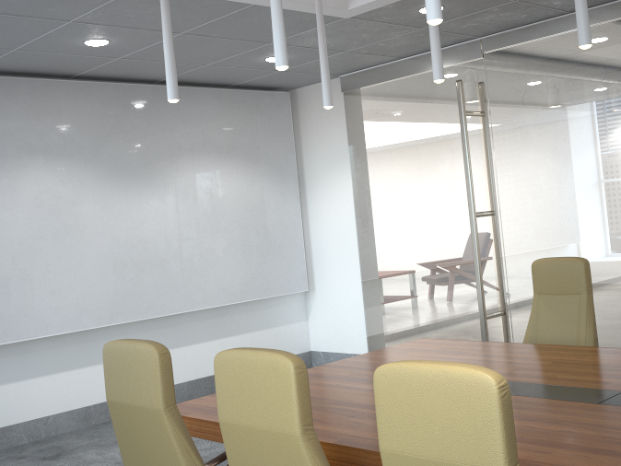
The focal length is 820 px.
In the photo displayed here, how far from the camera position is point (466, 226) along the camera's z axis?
8.46 m

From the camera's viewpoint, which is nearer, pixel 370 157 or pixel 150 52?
pixel 150 52

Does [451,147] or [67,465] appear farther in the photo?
[451,147]

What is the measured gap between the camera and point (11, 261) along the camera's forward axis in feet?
24.9

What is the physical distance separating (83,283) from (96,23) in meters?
2.83

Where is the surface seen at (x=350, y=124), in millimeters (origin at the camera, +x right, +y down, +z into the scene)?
(470, -1271, 9537)

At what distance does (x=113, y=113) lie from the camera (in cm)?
837

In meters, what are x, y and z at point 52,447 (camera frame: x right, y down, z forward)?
(-2.35, 1.95, 7.56)

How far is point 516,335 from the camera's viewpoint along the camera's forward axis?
26.7 ft

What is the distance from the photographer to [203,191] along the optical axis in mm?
9105

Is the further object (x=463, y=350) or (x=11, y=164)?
(x=11, y=164)

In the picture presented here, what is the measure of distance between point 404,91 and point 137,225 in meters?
3.22

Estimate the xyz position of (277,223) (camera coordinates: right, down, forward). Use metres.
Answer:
(-0.39, -0.12, 9.84)

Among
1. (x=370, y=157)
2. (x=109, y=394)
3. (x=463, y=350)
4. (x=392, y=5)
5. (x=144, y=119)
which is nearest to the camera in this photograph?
(x=109, y=394)

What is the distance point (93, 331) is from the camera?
27.4ft

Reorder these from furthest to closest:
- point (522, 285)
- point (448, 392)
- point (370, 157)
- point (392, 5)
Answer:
1. point (370, 157)
2. point (522, 285)
3. point (392, 5)
4. point (448, 392)

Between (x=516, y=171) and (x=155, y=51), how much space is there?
364cm

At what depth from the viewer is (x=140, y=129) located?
8.58 metres

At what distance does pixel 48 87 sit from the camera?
7901mm

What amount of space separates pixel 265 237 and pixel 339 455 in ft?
20.9

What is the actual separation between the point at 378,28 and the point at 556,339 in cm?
321

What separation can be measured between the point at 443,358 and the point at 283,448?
256cm

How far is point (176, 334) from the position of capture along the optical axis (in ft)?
29.6
